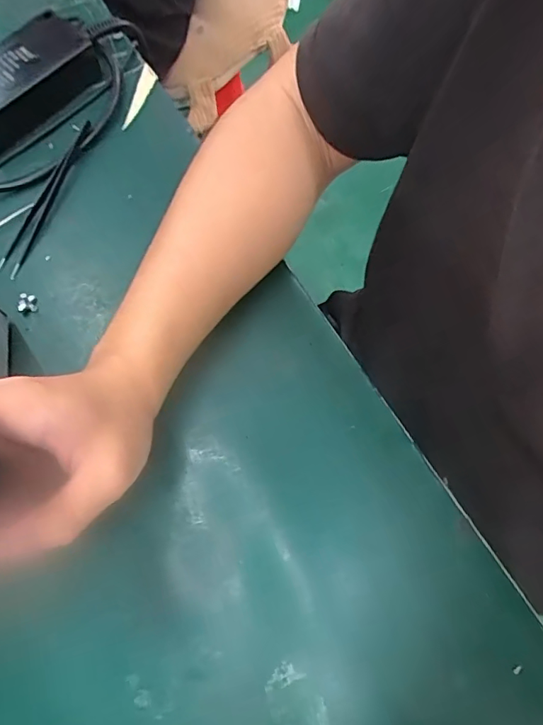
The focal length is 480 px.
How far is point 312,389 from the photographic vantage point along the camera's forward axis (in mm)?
336

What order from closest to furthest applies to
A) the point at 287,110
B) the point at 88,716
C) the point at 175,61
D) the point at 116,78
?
1. the point at 88,716
2. the point at 287,110
3. the point at 116,78
4. the point at 175,61

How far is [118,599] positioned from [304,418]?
166 millimetres

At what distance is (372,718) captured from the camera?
273 millimetres

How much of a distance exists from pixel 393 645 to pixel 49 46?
1.615 ft

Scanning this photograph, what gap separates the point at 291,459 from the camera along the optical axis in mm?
324

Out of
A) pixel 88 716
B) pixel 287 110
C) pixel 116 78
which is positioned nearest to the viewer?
pixel 88 716

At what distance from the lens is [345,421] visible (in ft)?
1.08

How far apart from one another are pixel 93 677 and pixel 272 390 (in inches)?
8.33

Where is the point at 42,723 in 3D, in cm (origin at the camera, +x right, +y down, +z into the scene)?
(-13.8, 21.7, 27.2)

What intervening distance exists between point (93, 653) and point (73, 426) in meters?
0.17

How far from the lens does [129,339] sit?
279 millimetres

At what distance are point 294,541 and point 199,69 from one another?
2.425 ft

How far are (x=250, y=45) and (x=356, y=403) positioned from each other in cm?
74.6

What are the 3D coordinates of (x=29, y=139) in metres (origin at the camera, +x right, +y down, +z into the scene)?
(-0.186, -0.169, 0.381)

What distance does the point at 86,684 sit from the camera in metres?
0.28

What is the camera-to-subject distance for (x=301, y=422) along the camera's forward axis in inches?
12.94

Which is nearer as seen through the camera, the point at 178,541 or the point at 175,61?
the point at 178,541

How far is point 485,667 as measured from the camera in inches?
11.20

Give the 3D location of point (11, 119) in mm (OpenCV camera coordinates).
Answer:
(-194, -180, 373)

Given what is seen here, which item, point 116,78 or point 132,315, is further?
point 116,78

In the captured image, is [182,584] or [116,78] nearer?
[182,584]

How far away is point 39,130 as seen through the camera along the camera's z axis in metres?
0.38
